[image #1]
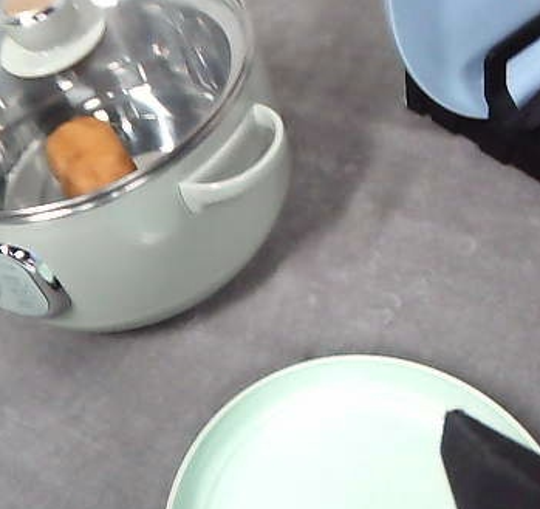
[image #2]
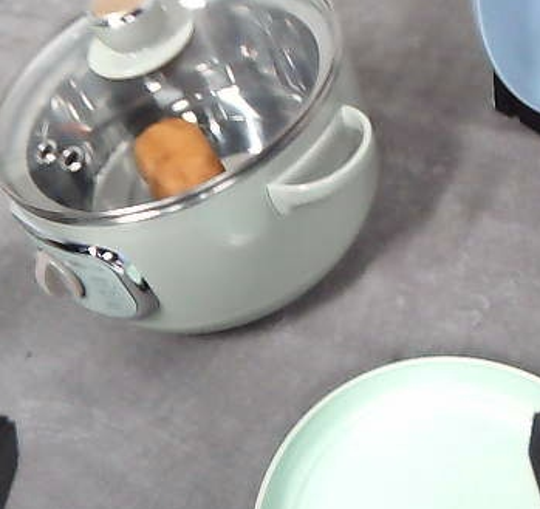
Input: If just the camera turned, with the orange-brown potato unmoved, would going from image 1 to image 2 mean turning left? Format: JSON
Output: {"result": "yes"}
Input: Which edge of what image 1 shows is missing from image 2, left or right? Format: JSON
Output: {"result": "right"}
